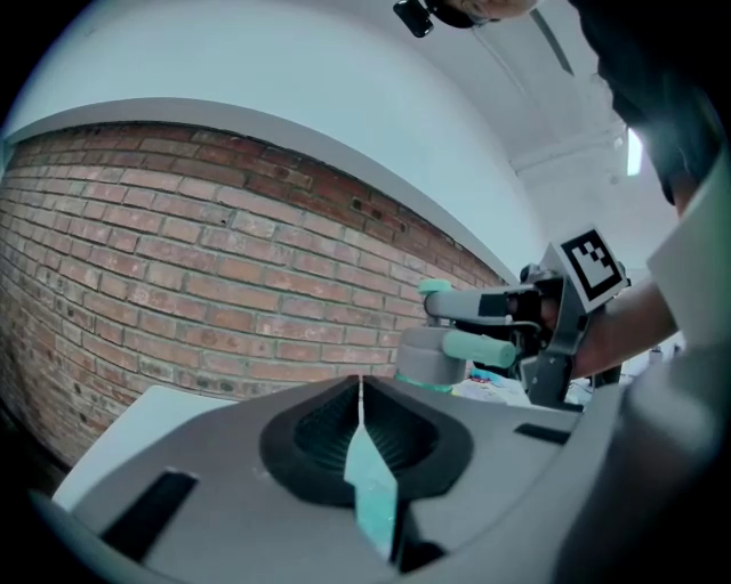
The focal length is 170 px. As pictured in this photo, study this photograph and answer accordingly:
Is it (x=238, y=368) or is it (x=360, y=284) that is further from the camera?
(x=360, y=284)

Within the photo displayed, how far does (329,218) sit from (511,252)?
1.095 meters

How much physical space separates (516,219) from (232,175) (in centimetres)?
173.0

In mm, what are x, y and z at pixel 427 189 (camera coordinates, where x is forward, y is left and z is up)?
(478, -199, 323)

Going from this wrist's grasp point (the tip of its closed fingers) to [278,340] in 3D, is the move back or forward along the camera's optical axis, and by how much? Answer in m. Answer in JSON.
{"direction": "forward", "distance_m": 0.292}

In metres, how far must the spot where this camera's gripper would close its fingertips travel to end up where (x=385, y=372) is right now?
0.507

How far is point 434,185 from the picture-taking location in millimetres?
499

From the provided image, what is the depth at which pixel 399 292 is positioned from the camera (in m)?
0.595

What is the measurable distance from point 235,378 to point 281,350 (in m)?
0.138

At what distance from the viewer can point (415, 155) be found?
0.460 m

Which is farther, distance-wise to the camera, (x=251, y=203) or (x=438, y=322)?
(x=251, y=203)

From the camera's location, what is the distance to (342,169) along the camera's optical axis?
1.438 ft

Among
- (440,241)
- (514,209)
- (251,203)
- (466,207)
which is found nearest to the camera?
(251,203)

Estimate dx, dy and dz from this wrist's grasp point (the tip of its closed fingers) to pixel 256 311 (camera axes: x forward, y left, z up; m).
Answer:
(0.269, 0.271, 0.005)

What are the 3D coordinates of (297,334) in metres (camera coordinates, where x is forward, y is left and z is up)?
(0.426, 0.174, -0.112)

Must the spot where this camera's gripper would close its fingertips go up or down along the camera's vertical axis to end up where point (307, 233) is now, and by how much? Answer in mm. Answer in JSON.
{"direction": "up", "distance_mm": 215}

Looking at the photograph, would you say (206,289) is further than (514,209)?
No

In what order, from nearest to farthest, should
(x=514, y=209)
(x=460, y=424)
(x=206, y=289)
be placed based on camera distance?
(x=460, y=424) → (x=206, y=289) → (x=514, y=209)

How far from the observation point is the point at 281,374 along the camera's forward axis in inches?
15.77

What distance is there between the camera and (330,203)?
1.563ft

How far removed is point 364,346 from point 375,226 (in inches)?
15.40

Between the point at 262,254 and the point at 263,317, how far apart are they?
15.6 cm

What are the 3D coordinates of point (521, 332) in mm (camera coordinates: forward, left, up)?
(123, -143, -37)

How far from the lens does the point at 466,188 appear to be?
2.019 feet

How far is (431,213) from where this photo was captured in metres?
0.564

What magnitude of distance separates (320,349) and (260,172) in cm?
52.1

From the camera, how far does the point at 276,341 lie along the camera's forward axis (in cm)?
40.1
